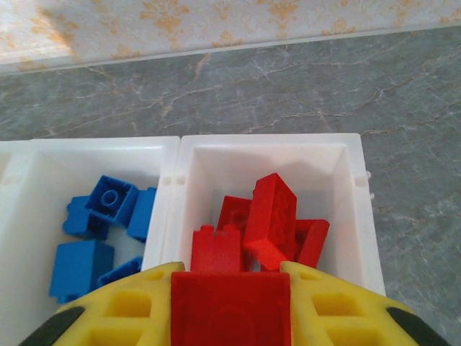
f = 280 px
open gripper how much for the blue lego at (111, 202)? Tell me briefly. Around 3.6 cm, I'd say.
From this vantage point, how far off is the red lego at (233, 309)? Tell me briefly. 6.5 cm from the camera.
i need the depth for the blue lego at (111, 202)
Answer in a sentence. The blue lego at (111, 202) sits about 22.9 cm away.
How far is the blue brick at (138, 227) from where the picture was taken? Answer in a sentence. Its depth is about 21.9 cm.
